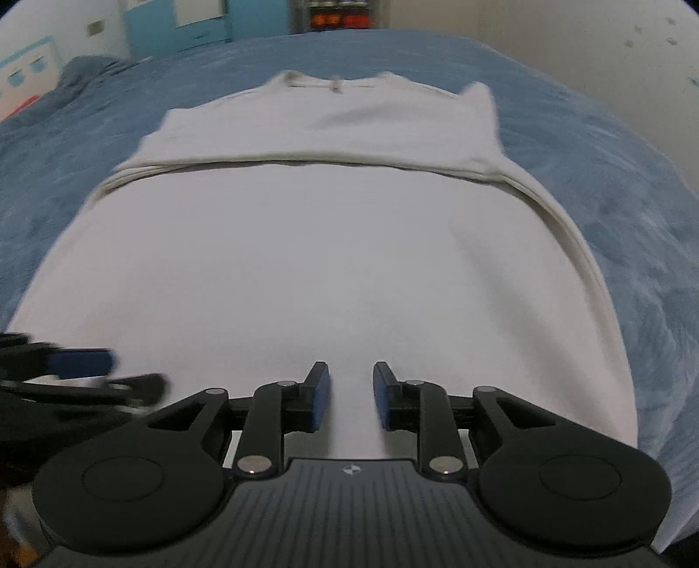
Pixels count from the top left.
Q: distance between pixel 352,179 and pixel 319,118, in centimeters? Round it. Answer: 12 cm.
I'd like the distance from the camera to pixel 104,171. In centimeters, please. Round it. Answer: 37 cm.
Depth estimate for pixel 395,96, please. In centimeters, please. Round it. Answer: 36 cm.
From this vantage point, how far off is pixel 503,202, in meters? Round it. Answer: 0.23 m.
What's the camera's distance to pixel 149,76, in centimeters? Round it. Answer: 75 cm.
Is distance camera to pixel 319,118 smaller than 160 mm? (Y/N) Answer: N.
